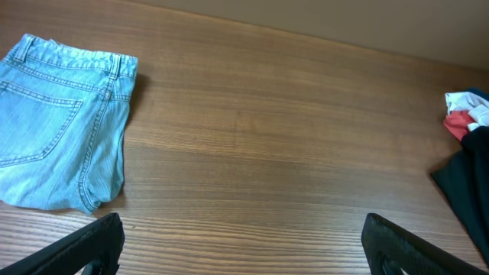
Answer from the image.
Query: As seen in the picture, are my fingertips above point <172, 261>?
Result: Yes.
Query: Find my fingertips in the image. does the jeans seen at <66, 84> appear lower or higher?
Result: Higher.
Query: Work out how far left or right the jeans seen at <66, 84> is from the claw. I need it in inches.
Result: Left: 11.7 inches.
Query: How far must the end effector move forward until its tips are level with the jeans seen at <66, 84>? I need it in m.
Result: About 0.334 metres.
